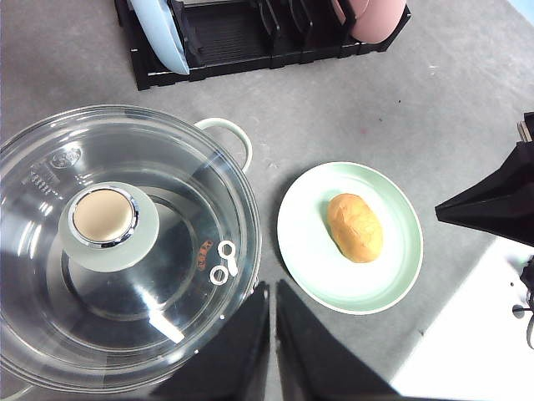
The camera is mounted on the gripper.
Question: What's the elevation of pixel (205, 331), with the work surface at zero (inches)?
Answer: Its height is 5.2 inches.

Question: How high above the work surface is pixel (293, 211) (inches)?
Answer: It's 0.0 inches up.

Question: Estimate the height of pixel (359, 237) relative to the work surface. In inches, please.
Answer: It's 2.0 inches up.

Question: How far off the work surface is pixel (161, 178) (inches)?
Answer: It's 2.1 inches up.

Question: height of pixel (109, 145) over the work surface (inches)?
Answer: It's 4.3 inches up.

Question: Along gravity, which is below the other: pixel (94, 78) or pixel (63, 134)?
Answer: It's pixel (94, 78).

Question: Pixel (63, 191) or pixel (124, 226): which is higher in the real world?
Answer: Pixel (124, 226) is higher.

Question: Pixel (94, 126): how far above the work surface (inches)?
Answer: Its height is 5.4 inches.

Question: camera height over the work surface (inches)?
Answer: It's 18.7 inches up.

